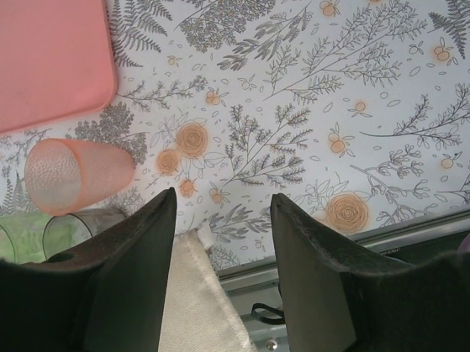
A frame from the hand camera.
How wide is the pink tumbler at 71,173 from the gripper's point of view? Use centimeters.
6.8
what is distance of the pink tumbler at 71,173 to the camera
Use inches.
12.3
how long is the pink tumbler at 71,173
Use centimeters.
11.1
